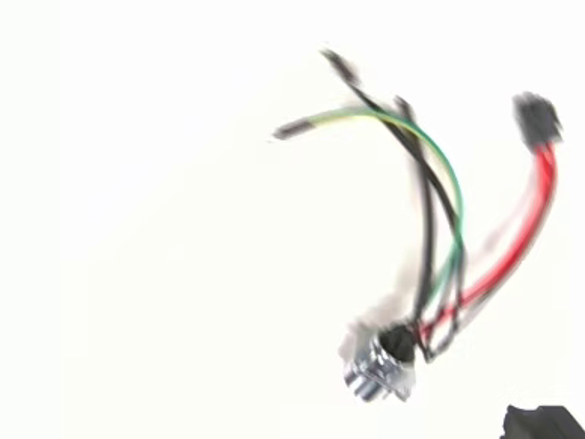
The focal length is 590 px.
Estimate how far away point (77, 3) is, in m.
0.352
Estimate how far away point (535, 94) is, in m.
0.297
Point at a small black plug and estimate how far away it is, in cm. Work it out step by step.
Pixel: (539, 122)
Edges: (529, 94), (546, 144)
Apparent size = √((546 - 529)² + (144 - 94)²) = 53 px
Actual size ≈ 2.7 cm
Distance = focal length · actual size / apparent size = 590 · 2.7 / 53 = 30.1 cm
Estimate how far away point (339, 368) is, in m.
0.314
